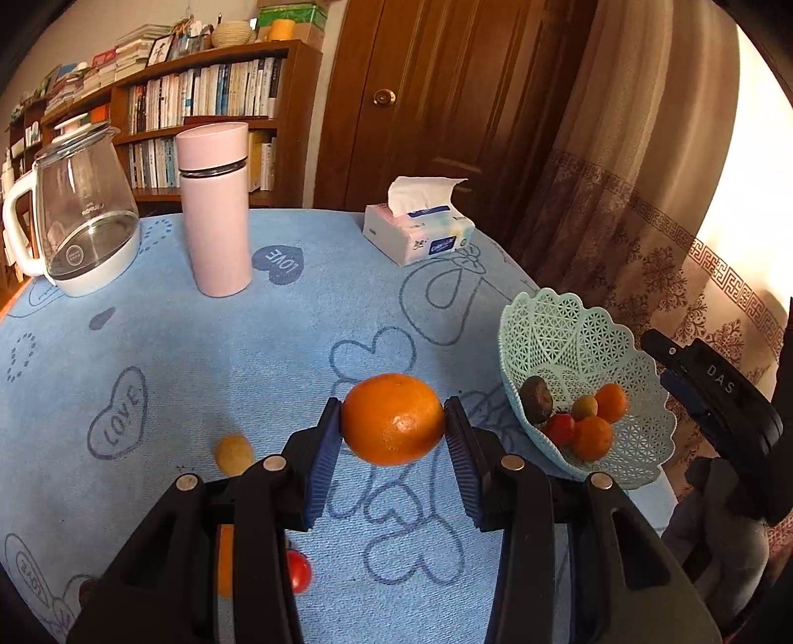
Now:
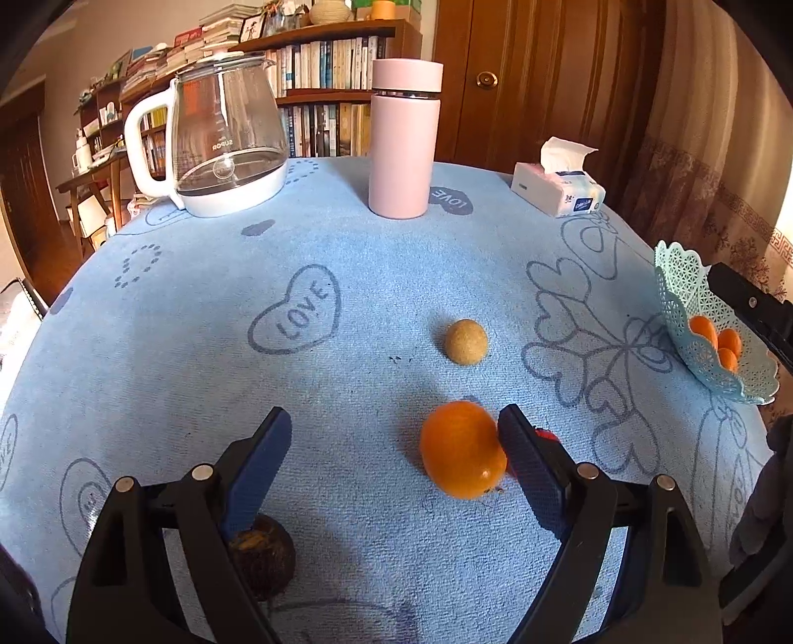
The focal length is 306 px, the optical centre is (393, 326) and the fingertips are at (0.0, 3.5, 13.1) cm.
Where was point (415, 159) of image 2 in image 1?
[226, 236]
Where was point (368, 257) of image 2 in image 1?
[173, 357]
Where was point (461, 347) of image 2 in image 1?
[229, 458]
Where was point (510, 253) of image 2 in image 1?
[318, 333]
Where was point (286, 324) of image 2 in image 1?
[110, 431]
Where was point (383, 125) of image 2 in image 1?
[193, 206]
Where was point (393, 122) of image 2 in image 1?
[201, 203]
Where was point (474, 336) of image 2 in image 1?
[241, 449]
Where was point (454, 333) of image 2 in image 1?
[224, 445]
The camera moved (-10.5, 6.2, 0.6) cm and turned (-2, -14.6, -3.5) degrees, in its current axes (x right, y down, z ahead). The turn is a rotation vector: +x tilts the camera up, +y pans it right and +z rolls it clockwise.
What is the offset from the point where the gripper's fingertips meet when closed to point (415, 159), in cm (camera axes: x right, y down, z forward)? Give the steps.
Match in image 1: (226, 236)
Lens distortion: too large to triangulate
Estimated depth: about 25.5 cm
Right of the camera: about 2.0 cm
Down from the camera: about -15.6 cm
Offset = (right, down, depth) - fingertips = (2.0, -15.6, 25.5) - (0.0, 3.5, 13.1) = (2.0, -19.1, 12.4) cm
If I closed now, would that point be between the fingertips? no
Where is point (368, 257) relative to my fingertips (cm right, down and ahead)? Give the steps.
Match in image 1: (173, 357)
Lens distortion: too large to triangulate
Estimated depth: about 23.9 cm
Right of the camera = (x - centre x) * depth / focal length = (368 - 393) * 23.9 / 306 = -2.0 cm
Down from the camera = (y - centre y) * depth / focal length = (257 - 326) * 23.9 / 306 = -5.4 cm
Offset = (right, down, depth) - fingertips = (-2.0, -5.4, 23.9) - (0.0, 3.5, 13.1) = (-2.0, -8.9, 10.8) cm
If I closed now, would that point be between the fingertips? no
